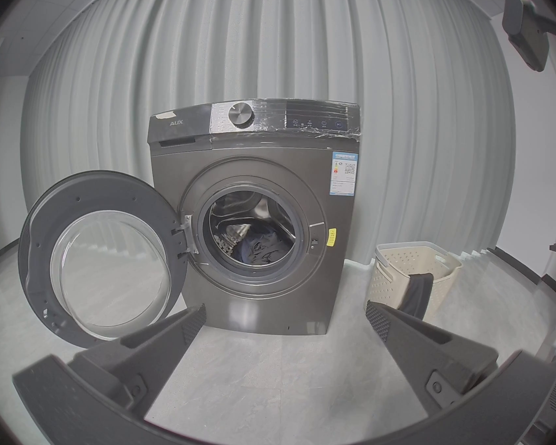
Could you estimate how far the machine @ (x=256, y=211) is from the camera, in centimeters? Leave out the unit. 77.1
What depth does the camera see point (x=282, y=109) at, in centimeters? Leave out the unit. 36.2
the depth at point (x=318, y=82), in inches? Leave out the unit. 28.7
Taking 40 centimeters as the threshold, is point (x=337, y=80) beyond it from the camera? Yes
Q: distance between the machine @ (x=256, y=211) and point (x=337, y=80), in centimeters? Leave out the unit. 87.6
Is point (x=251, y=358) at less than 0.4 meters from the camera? No
